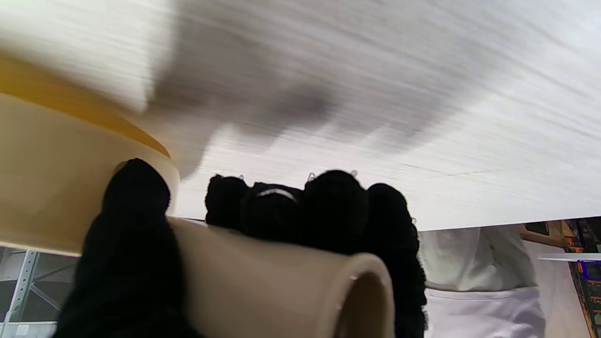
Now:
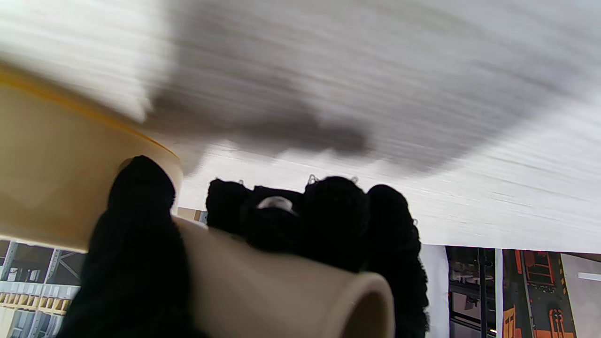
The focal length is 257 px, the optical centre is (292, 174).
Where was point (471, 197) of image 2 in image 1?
[477, 74]
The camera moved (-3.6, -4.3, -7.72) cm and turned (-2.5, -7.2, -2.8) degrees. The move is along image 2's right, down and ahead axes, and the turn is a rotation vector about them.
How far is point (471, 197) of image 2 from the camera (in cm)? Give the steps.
Match in image 1: (477, 74)
Lens distortion: small
Without the rotation = (477, 74) rotated by (2.5, 7.2, 2.8) degrees = (541, 60)
Parallax in y = 60 - 197 = -137 px
Pixels from centre = 60 - 174 = -114 px
Depth = (focal length * move down - pixels from centre * move ahead) / parallax = (257 * (-4.3) - (-114) * (-7.72)) / (-137) = (-1105.1 - 880.08) / (-137) = -1985.18 / (-137) = 14.5 cm
